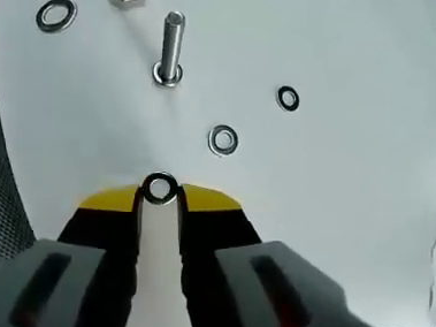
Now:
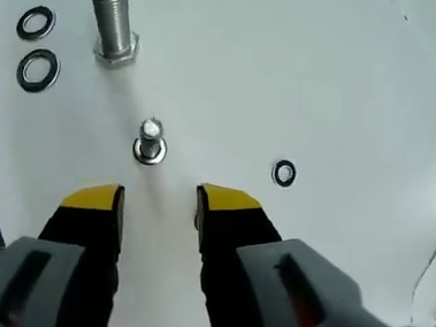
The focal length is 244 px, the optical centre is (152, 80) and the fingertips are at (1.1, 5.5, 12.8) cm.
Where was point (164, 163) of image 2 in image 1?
[181, 86]
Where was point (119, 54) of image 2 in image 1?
out of view
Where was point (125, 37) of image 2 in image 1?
out of view
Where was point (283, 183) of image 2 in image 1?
[288, 107]
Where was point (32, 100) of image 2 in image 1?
[51, 39]
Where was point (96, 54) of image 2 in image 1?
out of view
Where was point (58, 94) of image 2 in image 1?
[75, 32]
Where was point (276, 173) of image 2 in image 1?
[280, 97]
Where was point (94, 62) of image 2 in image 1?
[108, 4]
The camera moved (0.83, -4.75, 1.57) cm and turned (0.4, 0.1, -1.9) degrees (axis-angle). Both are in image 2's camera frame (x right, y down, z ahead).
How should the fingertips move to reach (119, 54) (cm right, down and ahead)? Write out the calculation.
In image 1: out of view, so can't triangulate
Depth by eye: about 16.1 cm
Right of the camera = (x - centre x) * depth / focal length = (119 - 152) * 16.1 / 244 = -2.2 cm
Down from the camera = (y - centre y) * depth / focal length = (54 - 80) * 16.1 / 244 = -1.7 cm
Offset = (right, down, depth) - fingertips = (-2.2, -1.7, 16.1) - (1.1, 5.5, 12.8) = (-3.3, -7.2, 3.3) cm
Between the fingers? no
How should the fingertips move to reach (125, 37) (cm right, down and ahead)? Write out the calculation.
In image 1: out of view, so can't triangulate
Depth by eye: about 15.1 cm
Right of the camera = (x - centre x) * depth / focal length = (125 - 152) * 15.1 / 244 = -1.7 cm
Down from the camera = (y - centre y) * depth / focal length = (37 - 80) * 15.1 / 244 = -2.7 cm
Offset = (right, down, depth) - fingertips = (-1.7, -2.7, 15.1) - (1.1, 5.5, 12.8) = (-2.8, -8.2, 2.3) cm
Between the fingers? no
